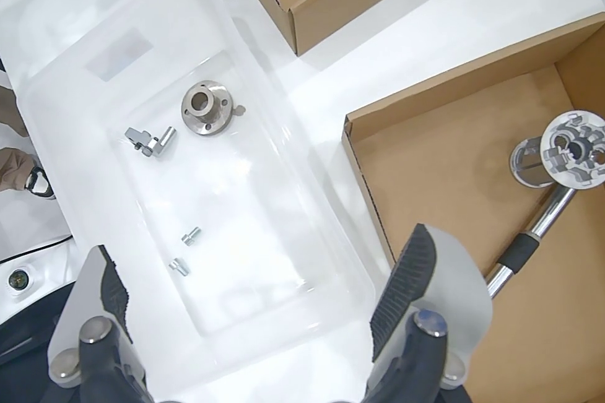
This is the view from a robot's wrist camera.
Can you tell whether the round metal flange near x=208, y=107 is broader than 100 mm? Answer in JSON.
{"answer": false}
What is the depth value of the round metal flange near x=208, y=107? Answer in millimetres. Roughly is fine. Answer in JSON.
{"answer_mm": 302}
